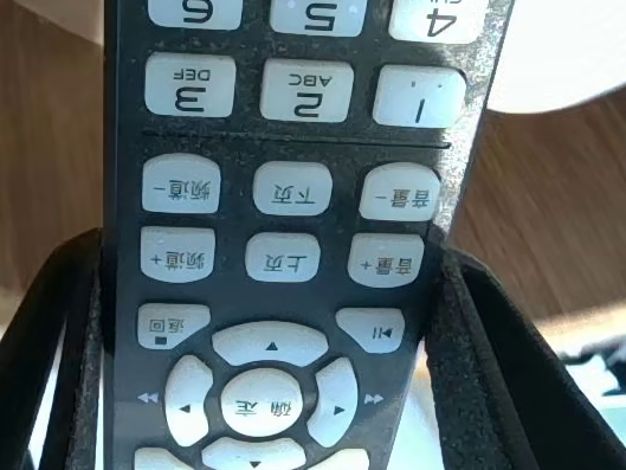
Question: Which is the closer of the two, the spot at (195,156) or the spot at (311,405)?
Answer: spot at (195,156)

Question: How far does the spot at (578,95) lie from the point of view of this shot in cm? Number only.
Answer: 22.5

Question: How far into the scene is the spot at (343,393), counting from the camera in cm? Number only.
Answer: 13.4

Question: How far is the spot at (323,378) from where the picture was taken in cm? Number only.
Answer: 13.2

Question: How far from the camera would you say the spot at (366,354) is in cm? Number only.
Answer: 13.2

